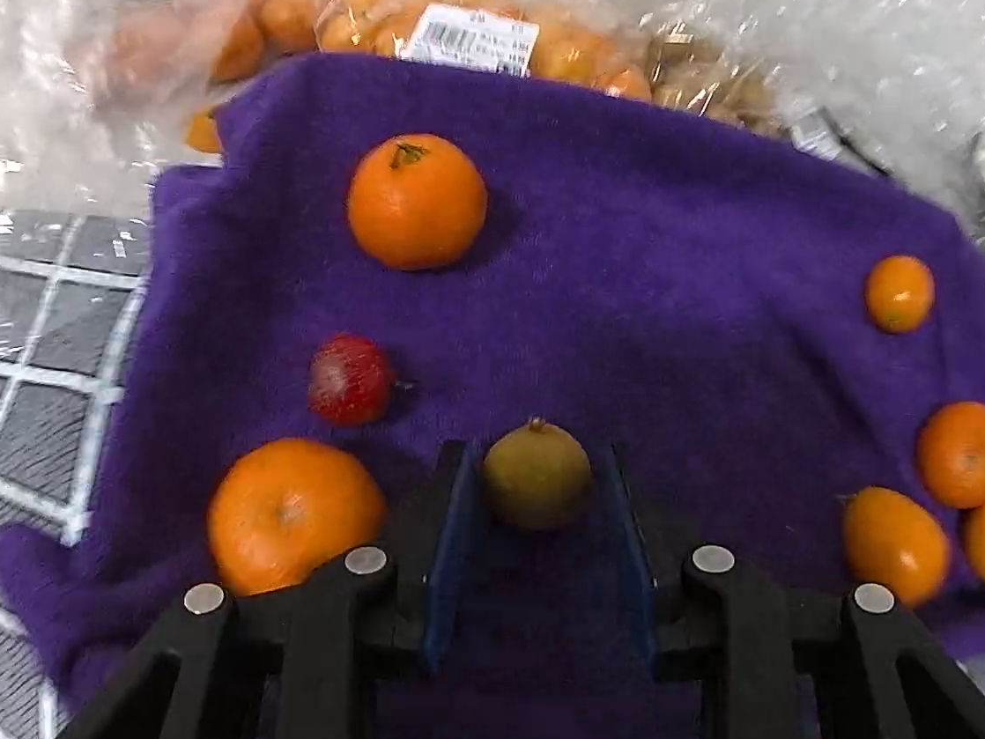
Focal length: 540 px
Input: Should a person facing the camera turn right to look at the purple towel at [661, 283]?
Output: no
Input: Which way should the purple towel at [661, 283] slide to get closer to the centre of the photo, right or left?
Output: left
